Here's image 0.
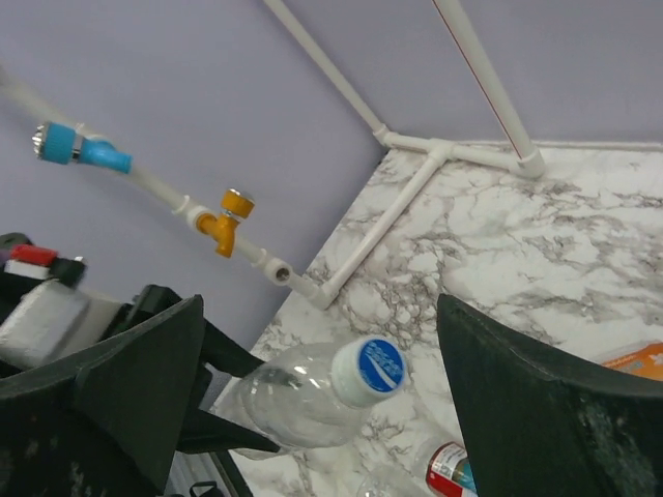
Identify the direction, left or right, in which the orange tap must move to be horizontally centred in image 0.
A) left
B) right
B
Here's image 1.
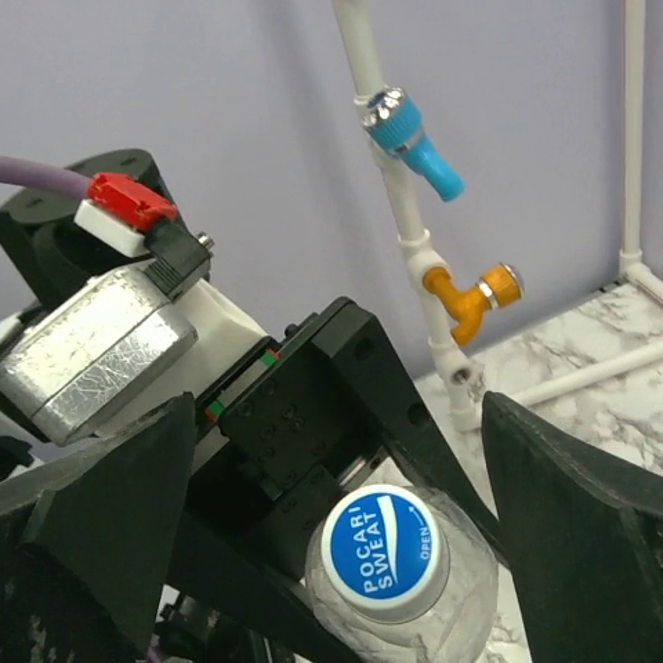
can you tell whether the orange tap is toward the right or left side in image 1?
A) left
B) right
B
